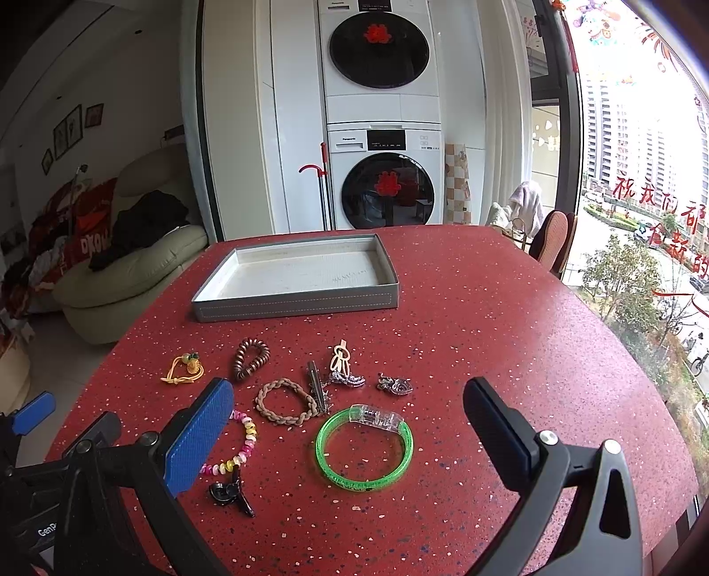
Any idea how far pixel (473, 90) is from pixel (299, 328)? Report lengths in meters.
About 1.715 meters.
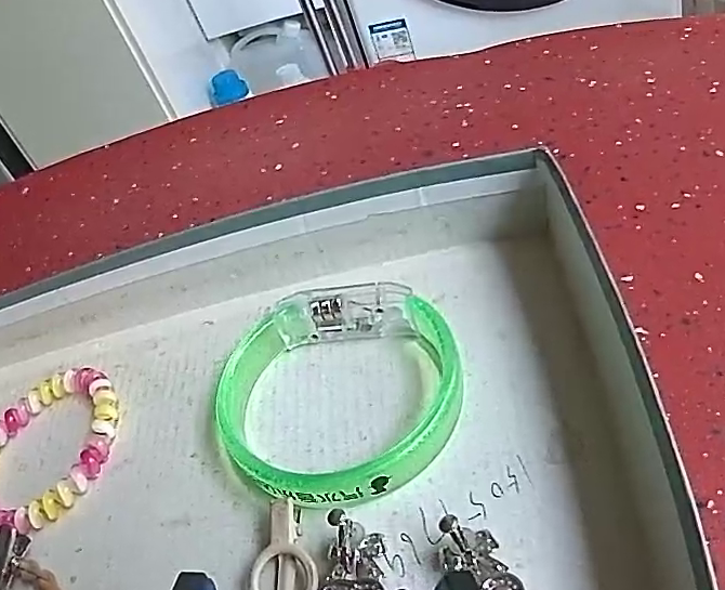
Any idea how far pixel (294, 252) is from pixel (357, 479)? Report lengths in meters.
About 0.097 meters.
